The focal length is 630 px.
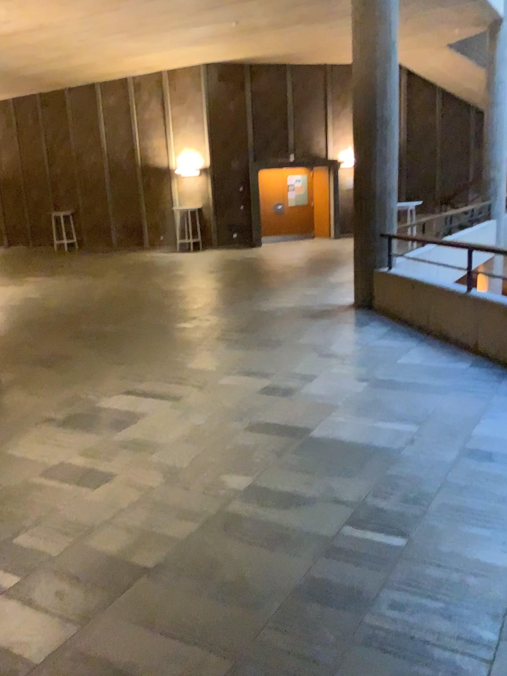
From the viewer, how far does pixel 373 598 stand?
2.43 m

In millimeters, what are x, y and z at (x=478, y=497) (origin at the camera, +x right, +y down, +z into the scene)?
(1117, 796, 3167)

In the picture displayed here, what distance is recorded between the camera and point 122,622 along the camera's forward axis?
236 cm

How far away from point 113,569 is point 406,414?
2366 mm

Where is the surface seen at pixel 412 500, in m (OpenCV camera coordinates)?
(0.79, 0.81, 3.16)

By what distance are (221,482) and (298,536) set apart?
2.28ft

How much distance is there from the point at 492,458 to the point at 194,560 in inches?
72.6

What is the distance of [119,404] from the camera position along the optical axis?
4770 millimetres

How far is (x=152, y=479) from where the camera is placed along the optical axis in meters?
3.53

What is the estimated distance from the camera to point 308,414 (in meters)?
4.43

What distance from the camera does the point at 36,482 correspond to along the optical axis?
3.56 metres

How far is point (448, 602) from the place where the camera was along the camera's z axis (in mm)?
2392

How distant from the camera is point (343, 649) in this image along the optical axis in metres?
2.18

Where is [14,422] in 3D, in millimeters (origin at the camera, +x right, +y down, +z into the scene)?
(-1715, 614, 4531)

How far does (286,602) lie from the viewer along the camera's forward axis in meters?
2.44
